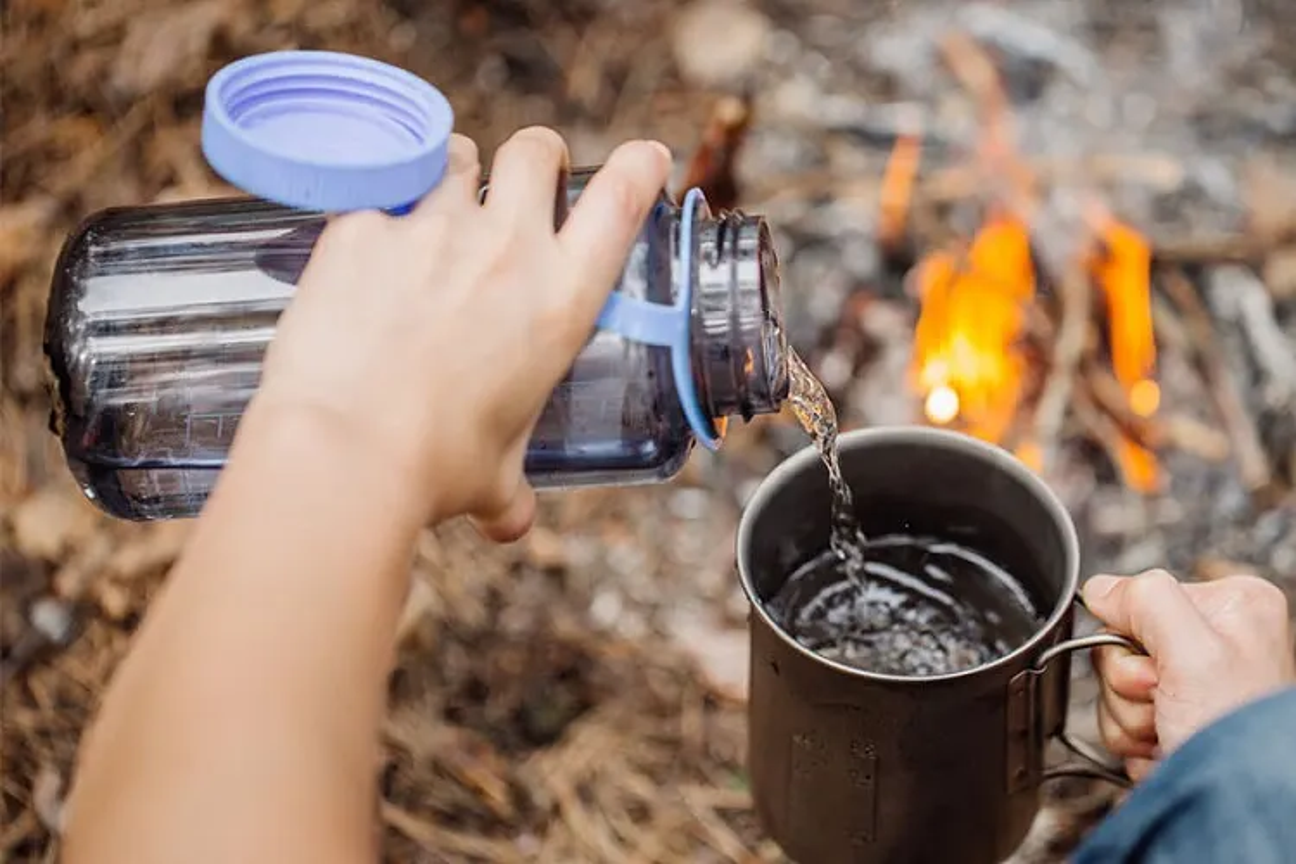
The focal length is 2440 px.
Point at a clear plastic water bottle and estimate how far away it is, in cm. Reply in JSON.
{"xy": [247, 260], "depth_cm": 74.7}
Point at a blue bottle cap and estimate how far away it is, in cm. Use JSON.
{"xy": [325, 130], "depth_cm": 69.9}
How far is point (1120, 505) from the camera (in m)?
1.02
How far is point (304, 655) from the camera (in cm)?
60.7
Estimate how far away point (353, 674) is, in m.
0.61
